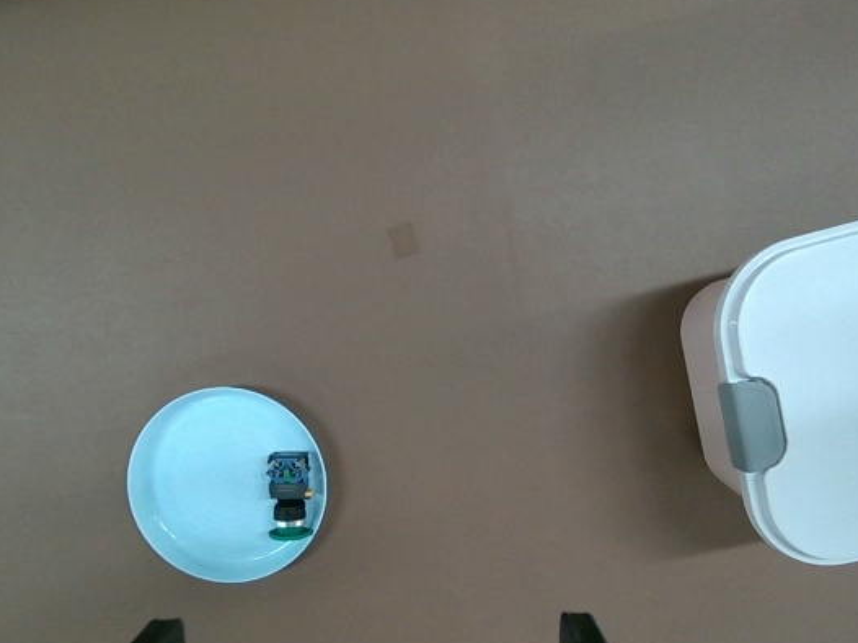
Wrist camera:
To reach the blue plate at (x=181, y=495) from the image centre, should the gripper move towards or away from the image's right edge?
Away from.
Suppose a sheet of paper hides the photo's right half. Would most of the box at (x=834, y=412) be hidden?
Yes.
